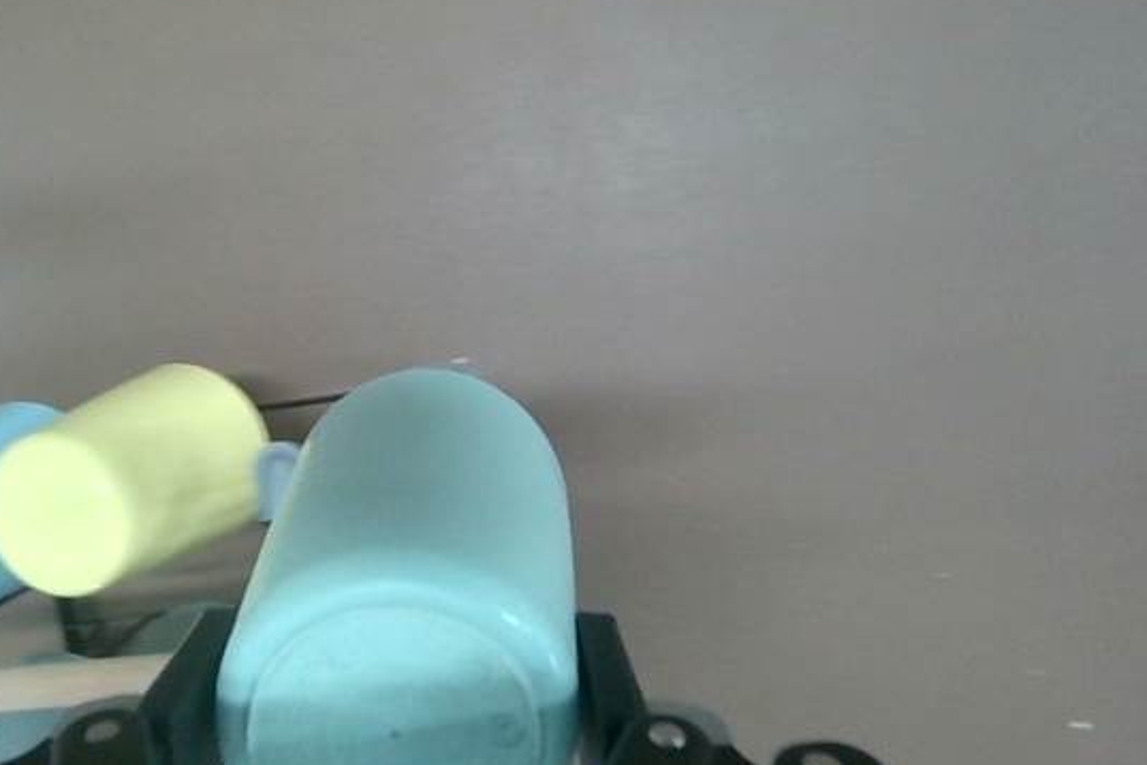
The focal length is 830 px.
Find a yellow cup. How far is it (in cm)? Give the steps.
Position in the image: (144, 475)
Endpoints: (87, 402), (166, 558)
Apparent size = √((166 − 87)² + (558 − 402)²) = 175 px
Physical size ≈ 6.4 cm
Distance = focal length × physical size ÷ apparent size = 830 × 6.4 ÷ 175 = 30.4 cm
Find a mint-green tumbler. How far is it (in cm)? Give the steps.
Position in the image: (400, 678)
Endpoints: (240, 615), (573, 615)
Apparent size = 573 − 240 = 333 px
Physical size ≈ 5.2 cm
Distance = focal length × physical size ÷ apparent size = 830 × 5.2 ÷ 333 = 13.0 cm
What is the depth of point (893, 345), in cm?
39.4
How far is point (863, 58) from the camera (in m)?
0.382
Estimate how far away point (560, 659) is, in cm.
12.4
